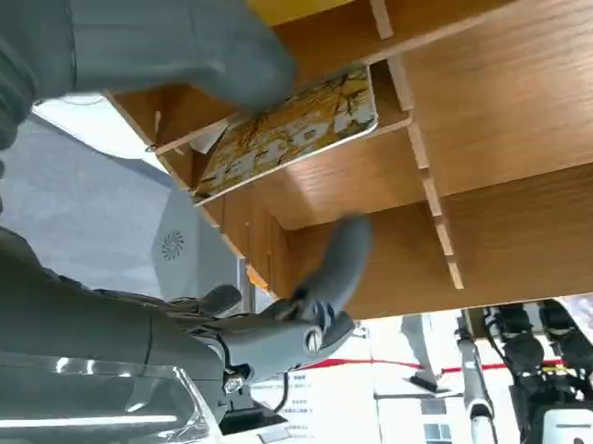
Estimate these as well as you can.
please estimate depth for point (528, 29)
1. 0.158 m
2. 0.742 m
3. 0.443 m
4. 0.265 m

1

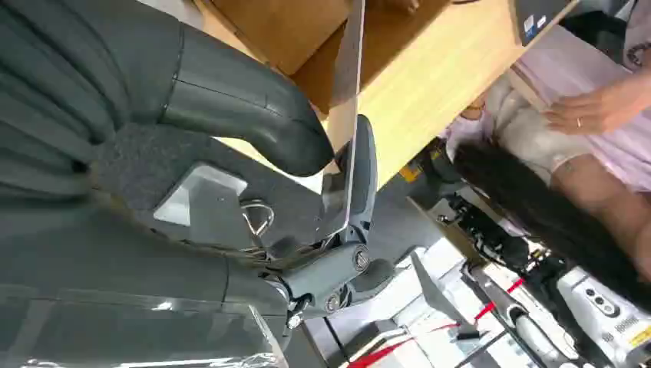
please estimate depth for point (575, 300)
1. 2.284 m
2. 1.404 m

2

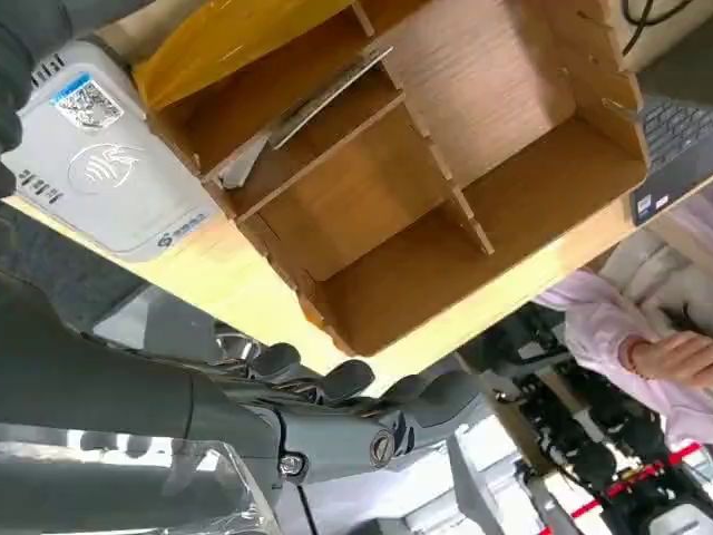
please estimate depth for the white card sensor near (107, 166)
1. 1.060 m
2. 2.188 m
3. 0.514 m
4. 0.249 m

4

